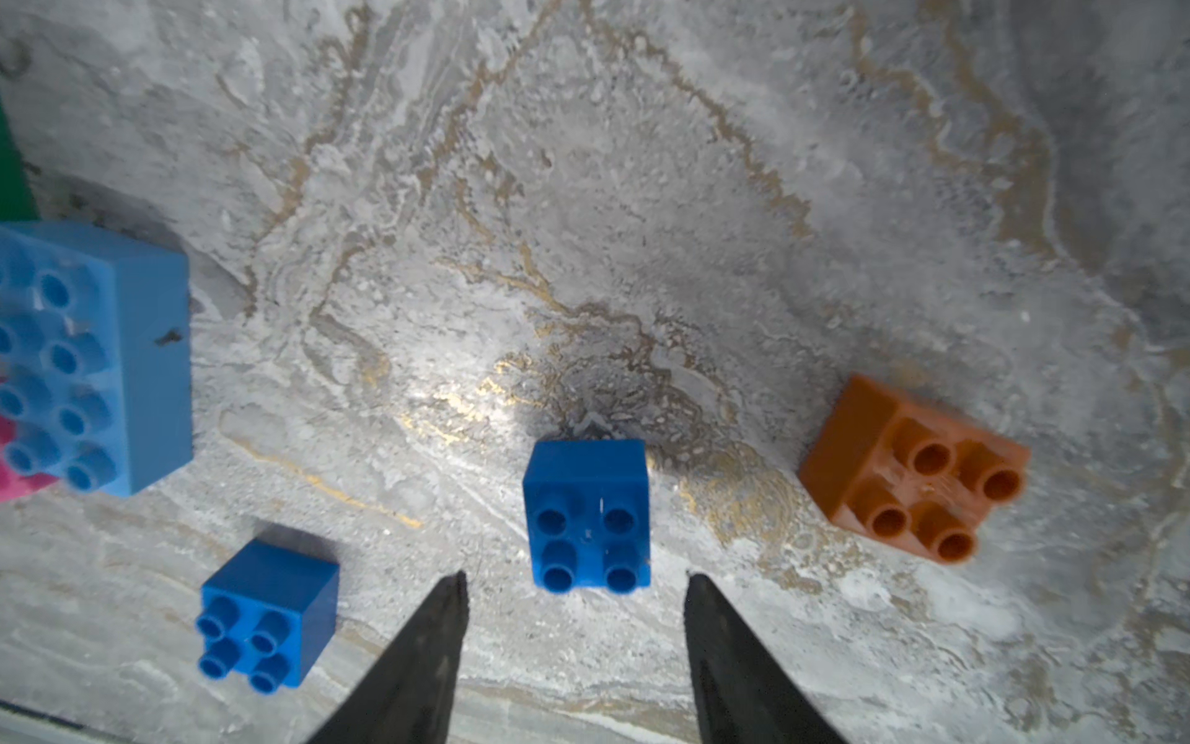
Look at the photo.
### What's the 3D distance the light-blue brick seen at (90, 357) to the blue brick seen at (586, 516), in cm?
about 12.8 centimetres

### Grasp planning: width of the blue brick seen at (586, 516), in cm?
about 2.9 centimetres

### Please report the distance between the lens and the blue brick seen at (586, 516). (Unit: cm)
about 10.1 centimetres

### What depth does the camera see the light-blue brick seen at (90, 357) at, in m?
about 0.103 metres

